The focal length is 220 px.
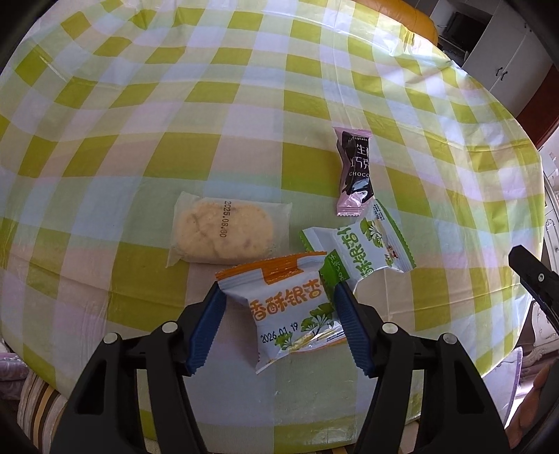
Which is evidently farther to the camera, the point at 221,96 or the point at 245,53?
the point at 245,53

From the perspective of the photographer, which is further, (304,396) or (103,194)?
(103,194)

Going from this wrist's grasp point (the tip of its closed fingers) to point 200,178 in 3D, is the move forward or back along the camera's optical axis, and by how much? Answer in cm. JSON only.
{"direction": "forward", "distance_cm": 2.3}

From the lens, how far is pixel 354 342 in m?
0.08

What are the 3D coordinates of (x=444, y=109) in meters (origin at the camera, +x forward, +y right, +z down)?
(0.273, 0.319, -0.239)

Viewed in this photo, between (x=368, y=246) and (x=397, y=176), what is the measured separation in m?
0.13

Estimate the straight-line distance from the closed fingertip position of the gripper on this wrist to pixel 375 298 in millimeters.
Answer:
72

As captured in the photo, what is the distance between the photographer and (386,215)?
0.14 metres

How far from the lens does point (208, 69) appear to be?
0.742 ft

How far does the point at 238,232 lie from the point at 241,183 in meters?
0.05

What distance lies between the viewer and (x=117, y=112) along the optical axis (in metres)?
0.17

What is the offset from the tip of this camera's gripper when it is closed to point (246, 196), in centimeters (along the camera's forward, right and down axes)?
(2.4, -2.4, -6.1)

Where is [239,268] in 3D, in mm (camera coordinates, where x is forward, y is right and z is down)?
(109, -21, 18)

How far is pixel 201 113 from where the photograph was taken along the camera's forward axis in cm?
18.7

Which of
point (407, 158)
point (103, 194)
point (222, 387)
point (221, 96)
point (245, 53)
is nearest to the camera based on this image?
point (222, 387)

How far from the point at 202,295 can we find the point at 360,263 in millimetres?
96

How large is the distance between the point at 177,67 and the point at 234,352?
1.154 feet

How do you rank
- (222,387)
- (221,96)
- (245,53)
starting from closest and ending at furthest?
(222,387)
(221,96)
(245,53)

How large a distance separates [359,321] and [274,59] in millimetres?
353

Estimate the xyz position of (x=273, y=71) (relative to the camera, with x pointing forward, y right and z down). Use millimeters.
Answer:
(245, -9, -230)

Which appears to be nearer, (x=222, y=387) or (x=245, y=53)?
(x=222, y=387)

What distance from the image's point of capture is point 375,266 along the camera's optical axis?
11.9 centimetres

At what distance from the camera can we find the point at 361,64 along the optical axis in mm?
284

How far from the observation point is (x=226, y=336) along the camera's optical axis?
4.47 inches

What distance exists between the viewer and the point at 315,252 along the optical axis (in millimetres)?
118

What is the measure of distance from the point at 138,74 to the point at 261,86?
194 mm

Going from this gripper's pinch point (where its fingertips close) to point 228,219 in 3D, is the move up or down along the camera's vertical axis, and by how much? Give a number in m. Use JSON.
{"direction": "up", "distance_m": 0.043}
